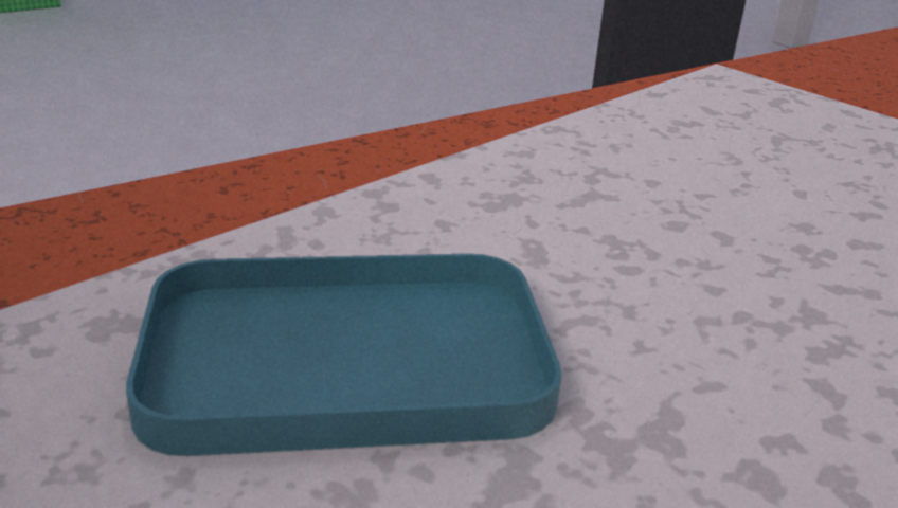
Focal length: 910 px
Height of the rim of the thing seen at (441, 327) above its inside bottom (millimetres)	10 millimetres
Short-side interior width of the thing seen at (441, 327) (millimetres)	76 millimetres
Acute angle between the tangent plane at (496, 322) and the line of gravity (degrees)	90°
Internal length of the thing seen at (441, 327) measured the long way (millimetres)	113 millimetres
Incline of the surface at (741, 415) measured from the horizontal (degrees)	0°
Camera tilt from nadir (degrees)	60°
